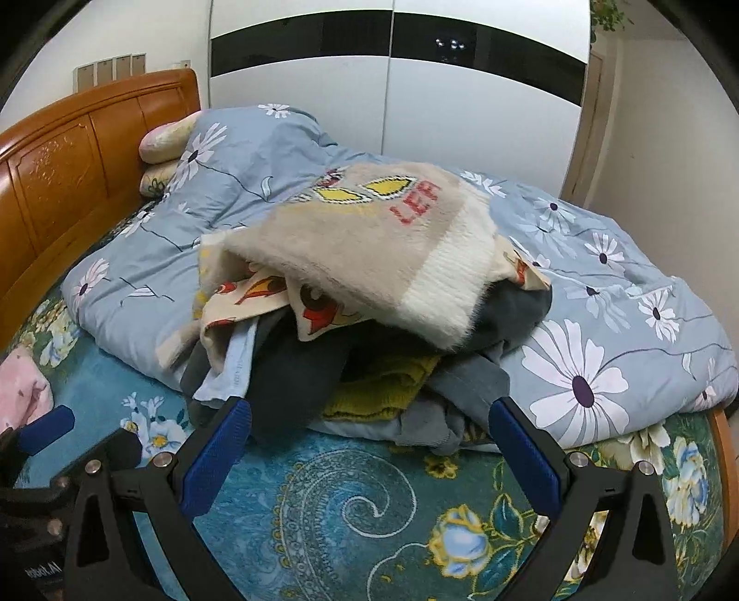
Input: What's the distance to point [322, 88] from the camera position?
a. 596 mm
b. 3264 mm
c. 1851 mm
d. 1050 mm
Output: d
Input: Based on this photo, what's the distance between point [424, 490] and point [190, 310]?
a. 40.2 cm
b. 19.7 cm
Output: a
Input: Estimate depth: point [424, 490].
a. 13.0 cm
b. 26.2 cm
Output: b
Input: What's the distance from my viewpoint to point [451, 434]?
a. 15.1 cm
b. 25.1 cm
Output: b
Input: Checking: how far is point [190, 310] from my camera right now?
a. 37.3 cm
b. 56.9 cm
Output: a
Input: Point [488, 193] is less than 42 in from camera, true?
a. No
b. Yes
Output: b
